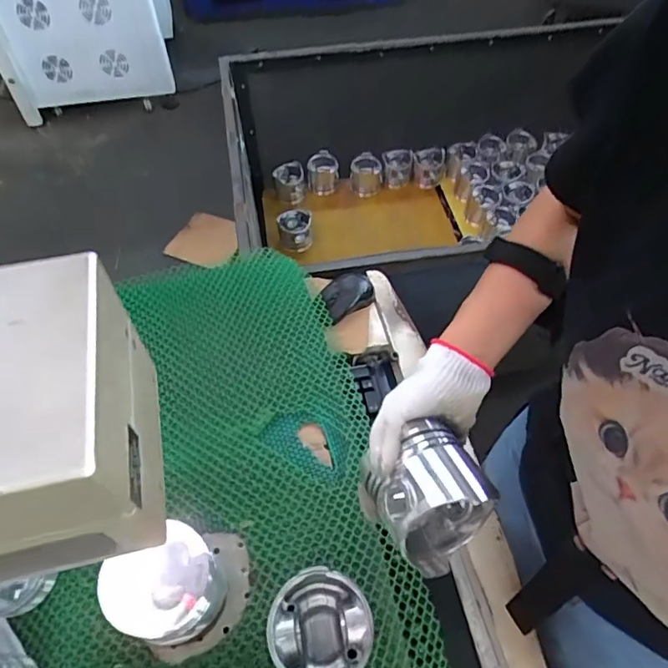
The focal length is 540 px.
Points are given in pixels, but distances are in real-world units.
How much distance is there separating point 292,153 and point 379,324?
90.5 centimetres

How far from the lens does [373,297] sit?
0.826 metres

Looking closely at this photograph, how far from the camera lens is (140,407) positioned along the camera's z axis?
24.4cm

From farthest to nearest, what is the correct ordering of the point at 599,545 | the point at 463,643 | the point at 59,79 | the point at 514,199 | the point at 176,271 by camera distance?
1. the point at 59,79
2. the point at 514,199
3. the point at 176,271
4. the point at 463,643
5. the point at 599,545

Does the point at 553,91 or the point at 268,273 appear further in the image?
the point at 553,91

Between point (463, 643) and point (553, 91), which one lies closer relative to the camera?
point (463, 643)

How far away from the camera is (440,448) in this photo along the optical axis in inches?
16.79

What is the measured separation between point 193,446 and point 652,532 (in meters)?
0.479

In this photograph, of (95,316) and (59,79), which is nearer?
(95,316)

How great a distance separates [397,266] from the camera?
35.46 inches

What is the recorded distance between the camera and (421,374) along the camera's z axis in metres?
0.448

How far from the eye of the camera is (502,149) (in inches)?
60.18

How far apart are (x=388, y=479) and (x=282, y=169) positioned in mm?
1218

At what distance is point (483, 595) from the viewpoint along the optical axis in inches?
23.67

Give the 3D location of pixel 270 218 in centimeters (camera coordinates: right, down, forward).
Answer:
(-18.0, -32.6, 151.4)

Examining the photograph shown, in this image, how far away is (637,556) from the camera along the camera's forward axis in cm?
30.5

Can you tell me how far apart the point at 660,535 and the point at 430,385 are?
0.632ft

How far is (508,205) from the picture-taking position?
1.403 m

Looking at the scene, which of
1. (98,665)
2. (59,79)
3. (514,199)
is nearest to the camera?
(98,665)

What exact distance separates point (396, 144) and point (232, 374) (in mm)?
1041

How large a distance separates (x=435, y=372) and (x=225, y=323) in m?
0.373

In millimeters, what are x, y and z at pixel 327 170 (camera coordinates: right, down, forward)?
(-17, -455, 1498)

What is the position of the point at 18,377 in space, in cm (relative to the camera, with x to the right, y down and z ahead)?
(-11.2, 1.5, 19.1)
